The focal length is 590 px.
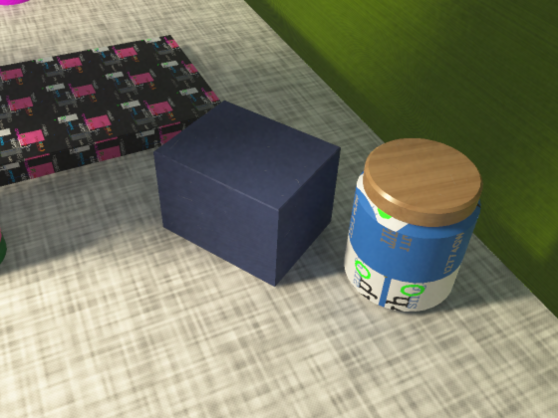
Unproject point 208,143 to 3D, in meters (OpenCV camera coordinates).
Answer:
(-0.051, -0.048, 0.427)

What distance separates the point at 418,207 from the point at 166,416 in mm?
196

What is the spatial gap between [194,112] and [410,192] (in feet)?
0.859

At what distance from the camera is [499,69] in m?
0.578

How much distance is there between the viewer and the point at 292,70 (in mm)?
660

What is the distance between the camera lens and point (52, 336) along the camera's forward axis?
394mm

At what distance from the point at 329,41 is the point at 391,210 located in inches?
22.40

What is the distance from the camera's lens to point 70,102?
559 millimetres

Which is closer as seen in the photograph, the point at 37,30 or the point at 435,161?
the point at 435,161

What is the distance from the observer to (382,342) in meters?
0.400

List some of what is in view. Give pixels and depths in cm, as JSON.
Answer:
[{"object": "book", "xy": [73, 107], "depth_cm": 55.2}, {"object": "box", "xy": [247, 189], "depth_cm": 39.2}]

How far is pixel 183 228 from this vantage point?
0.454m

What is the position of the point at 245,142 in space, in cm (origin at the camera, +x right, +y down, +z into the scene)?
(-2.4, -4.9, 42.9)

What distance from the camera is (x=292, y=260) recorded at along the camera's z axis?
440 millimetres

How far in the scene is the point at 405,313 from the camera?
0.419 meters

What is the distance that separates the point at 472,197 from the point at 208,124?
0.199 m
